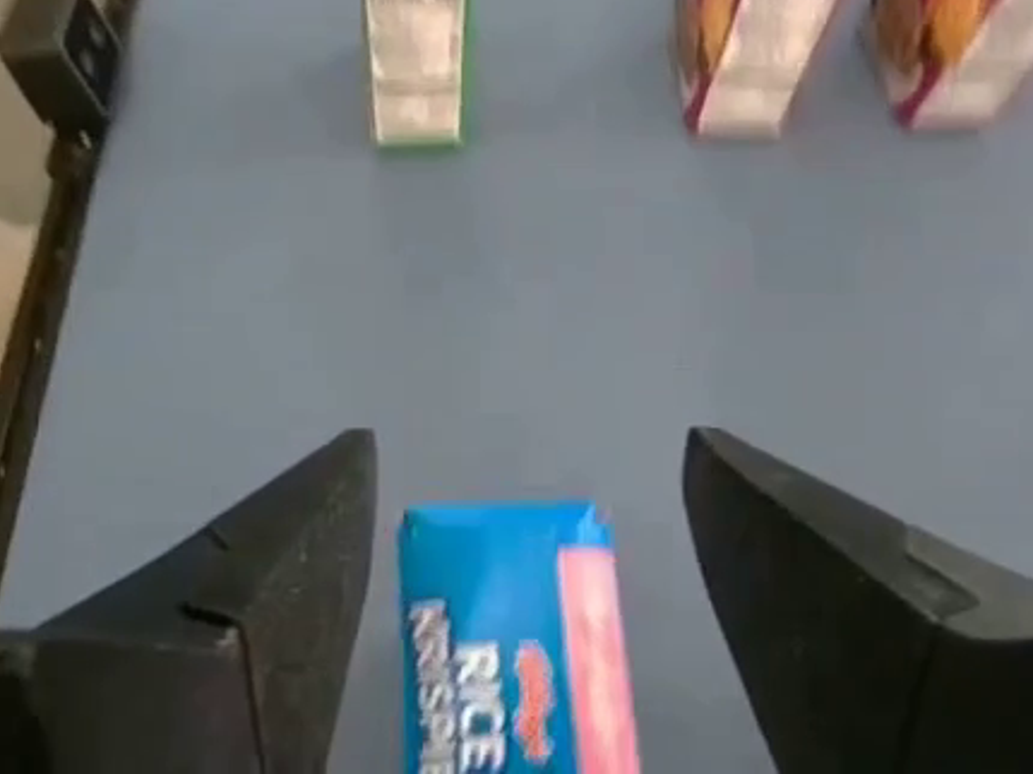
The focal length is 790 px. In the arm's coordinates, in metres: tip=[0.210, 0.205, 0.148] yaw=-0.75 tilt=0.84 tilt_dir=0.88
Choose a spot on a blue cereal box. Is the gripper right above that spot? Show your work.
Blue cereal box: at (520, 710)
Spot straight below the gripper: (543, 540)
Offset right in the picture: about -0.005 m
Offset up in the picture: about -0.027 m
Picture right, in the arm's axes = (cos(yaw), sin(yaw)) = (cos(-0.75), sin(-0.75)) = (0.732, -0.682)
Picture up, in the arm's axes = (-sin(yaw), cos(yaw)) = (0.682, 0.732)
Move = offset right * picture right + offset up * picture up = -0.005 * (0.732, -0.682) + (-0.027) * (0.682, 0.732) = (-0.022, -0.016) m
New position = tip + move = (0.210, 0.205) + (-0.022, -0.016) = (0.188, 0.189) m
Distance to move = sqrt((-0.022)^2 + (-0.016)^2) = 0.027 m
Lined up (within 0.02 m)? 0.027 >= 0.02, so no
